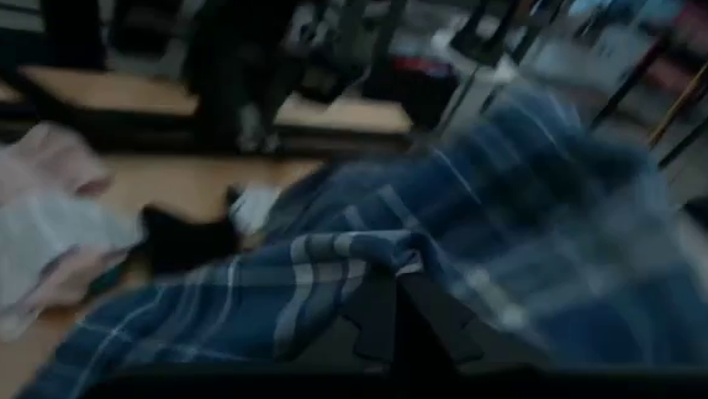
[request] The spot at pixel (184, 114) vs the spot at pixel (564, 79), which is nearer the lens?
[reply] the spot at pixel (184, 114)
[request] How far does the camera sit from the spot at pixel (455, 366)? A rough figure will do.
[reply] approximately 6 centimetres
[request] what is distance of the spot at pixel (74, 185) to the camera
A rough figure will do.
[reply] approximately 43 centimetres
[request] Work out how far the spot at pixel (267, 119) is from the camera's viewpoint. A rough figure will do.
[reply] approximately 34 centimetres
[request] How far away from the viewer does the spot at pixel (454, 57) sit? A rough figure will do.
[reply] approximately 168 centimetres
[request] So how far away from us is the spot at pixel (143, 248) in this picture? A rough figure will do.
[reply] approximately 41 centimetres
